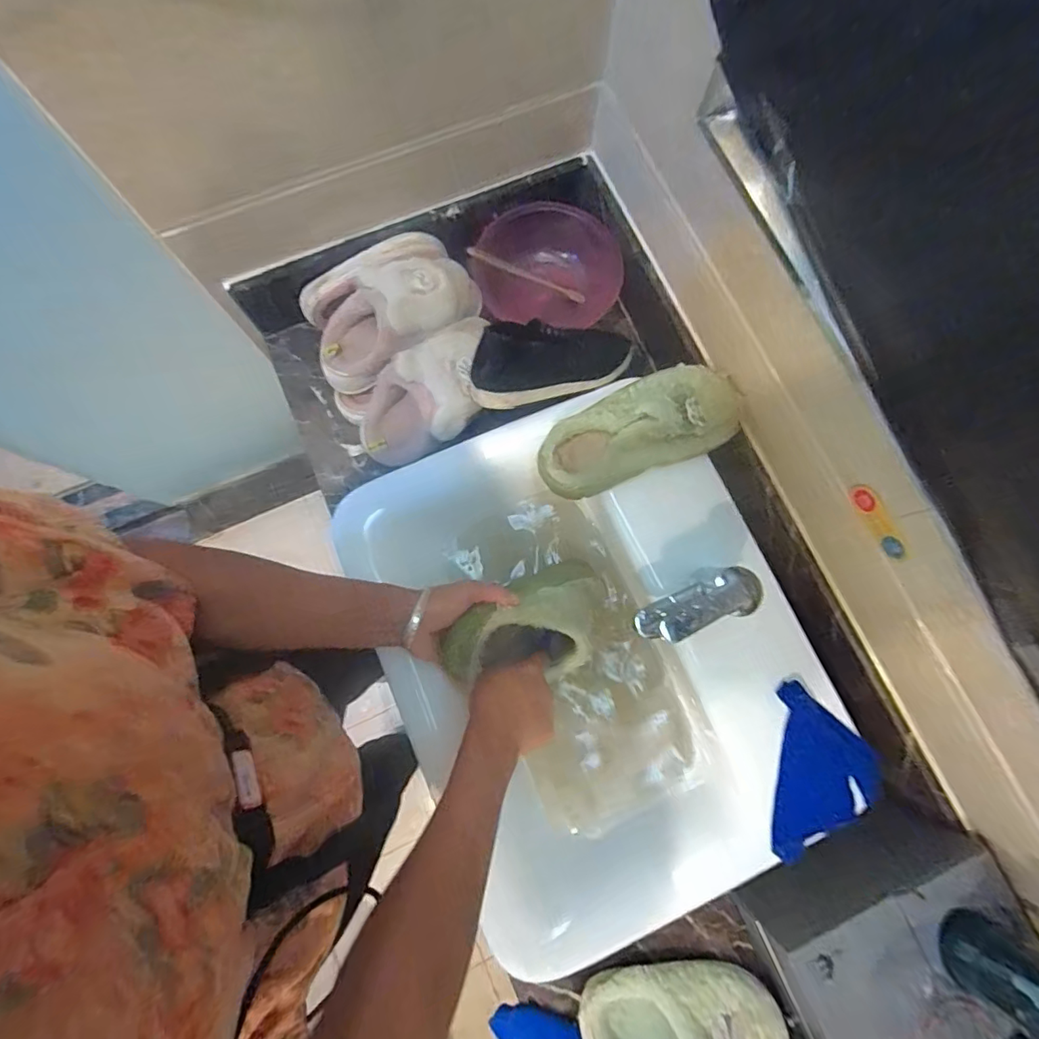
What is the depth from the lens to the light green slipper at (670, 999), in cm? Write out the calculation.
Opposite edges: (577, 1012), (781, 1012)
Real size across the line of sight ≈ 20.9 cm
Size in the image = 781 − 577 = 204 px
Focal length ≈ 510 px
Distance = focal length × real size / size in the image = 510 × 20.9 / 204 = 52.2 cm
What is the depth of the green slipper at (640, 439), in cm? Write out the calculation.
Opposite edges: (537, 466), (738, 392)
Real size across the line of sight ≈ 24.0 cm
Size in the image = √((738 − 537)² + (466 − 392)²) = 214 px
Distance = focal length × real size / size in the image = 510 × 24.0 / 214 = 57.2 cm
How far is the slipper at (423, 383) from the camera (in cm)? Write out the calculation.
Opposite edges: (485, 320), (371, 458)
Real size across the line of sight ≈ 21.7 cm
Size in the image = √((485 − 371)² + (458 − 320)²) = 179 px
Distance = focal length × real size / size in the image = 510 × 21.7 / 179 = 61.8 cm
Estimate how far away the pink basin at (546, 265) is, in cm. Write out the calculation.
Opposite edges: (469, 265), (624, 265)
Real size across the line of sight ≈ 21.9 cm
Size in the image = 624 − 469 = 155 px
Distance = focal length × real size / size in the image = 510 × 21.9 / 155 = 72.1 cm
